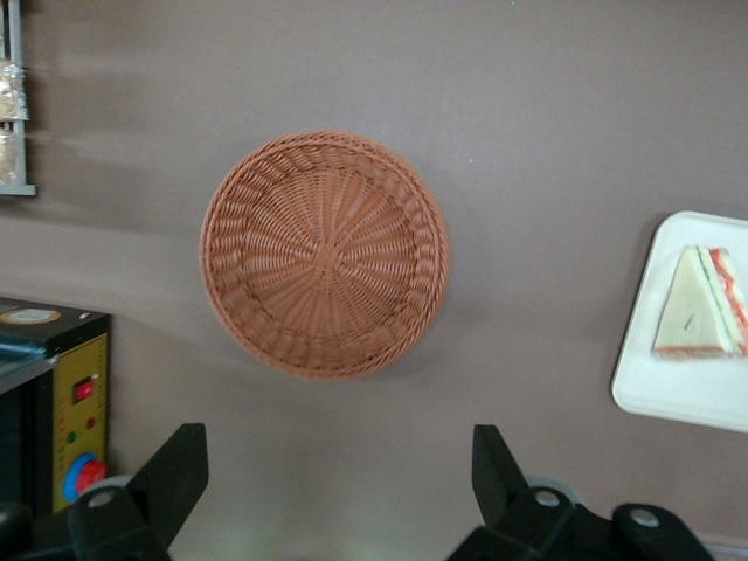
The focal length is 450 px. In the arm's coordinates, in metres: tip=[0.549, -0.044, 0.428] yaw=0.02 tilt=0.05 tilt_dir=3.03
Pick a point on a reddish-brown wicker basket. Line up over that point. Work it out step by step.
Reddish-brown wicker basket: pixel (325, 250)
Where the gripper would land: (382, 275)
Error right in the picture: about -0.070 m
Error up in the picture: about 0.032 m
Picture right, in the arm's axes = (cos(yaw), sin(yaw)) = (cos(0.02), sin(0.02)) = (1.000, 0.020)
Picture up, in the arm's axes = (-sin(yaw), cos(yaw)) = (-0.020, 1.000)
Move = error right * picture right + error up * picture up = -0.070 * (1.000, 0.020) + 0.032 * (-0.020, 1.000) = (-0.071, 0.031) m
Goal = tip + move = (0.549, -0.044) + (-0.071, 0.031) = (0.478, -0.013) m
Distance to move = sqrt((-0.071)^2 + 0.031^2) = 0.077 m
Lined up already (within 0.02 m)? 0.077 >= 0.02, so no
